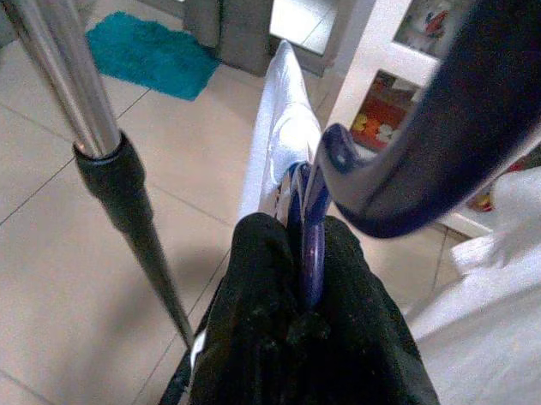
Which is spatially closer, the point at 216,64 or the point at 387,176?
the point at 387,176

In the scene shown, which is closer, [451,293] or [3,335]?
[451,293]

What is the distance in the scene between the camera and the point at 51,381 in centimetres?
74.2

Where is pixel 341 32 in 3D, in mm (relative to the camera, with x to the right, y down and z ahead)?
(224, -534, 1078)

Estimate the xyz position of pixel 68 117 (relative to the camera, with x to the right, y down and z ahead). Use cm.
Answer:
(-8.9, -3.7, 15.1)

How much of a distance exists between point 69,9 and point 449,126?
13.0cm

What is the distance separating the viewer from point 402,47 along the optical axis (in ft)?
2.205

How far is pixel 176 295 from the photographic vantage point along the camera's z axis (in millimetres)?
408

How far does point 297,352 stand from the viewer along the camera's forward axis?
2.33 inches

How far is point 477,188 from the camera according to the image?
0.060m

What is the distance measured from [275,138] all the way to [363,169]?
84 mm

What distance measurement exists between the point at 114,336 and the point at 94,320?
0.062 m

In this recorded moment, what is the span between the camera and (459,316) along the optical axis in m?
0.245

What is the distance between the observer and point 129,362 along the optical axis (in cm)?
77.8

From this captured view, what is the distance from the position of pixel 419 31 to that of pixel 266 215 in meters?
0.741

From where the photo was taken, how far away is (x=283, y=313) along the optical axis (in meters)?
0.061

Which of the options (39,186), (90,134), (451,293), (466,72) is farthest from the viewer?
(39,186)
